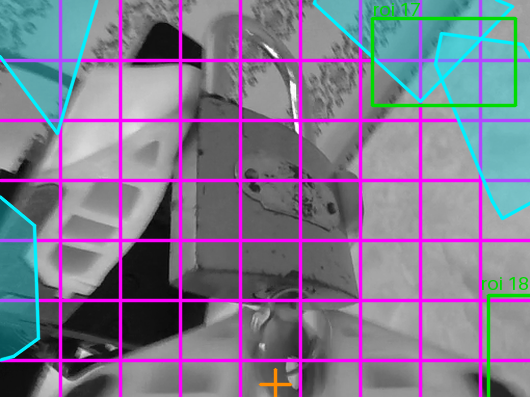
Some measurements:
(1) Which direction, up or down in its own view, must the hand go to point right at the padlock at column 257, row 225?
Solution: up
